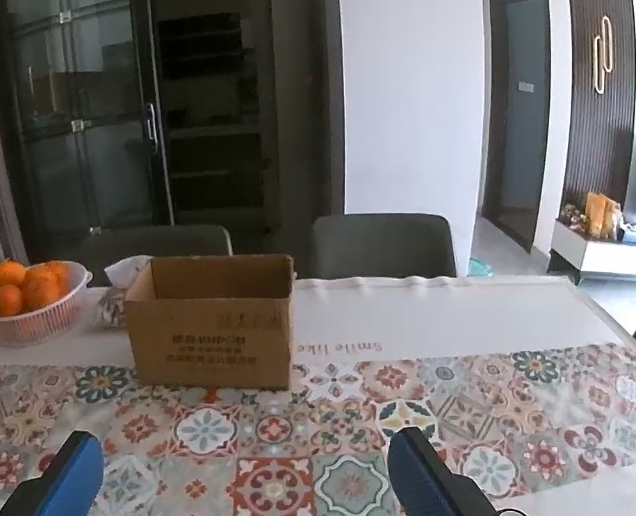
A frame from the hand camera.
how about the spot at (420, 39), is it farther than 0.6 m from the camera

Yes.

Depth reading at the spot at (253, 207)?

The range from the camera to the spot at (253, 207) is 2.22 m.

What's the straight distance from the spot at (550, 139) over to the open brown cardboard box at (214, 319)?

The distance separating the spot at (550, 139) and the open brown cardboard box at (214, 319) is roughly 3.05 m.

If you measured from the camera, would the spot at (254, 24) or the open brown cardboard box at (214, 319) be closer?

Measured from the camera, the closer of the spot at (254, 24) and the open brown cardboard box at (214, 319) is the open brown cardboard box at (214, 319).

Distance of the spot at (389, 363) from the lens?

The spot at (389, 363) lies at roughly 0.68 m from the camera.

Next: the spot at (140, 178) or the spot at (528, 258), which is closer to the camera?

Comparing the spot at (140, 178) and the spot at (528, 258), the smaller distance from the camera belongs to the spot at (140, 178).

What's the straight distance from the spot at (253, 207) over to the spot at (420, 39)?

Measured point to point, the spot at (253, 207) and the spot at (420, 39) are 1.20 m apart.

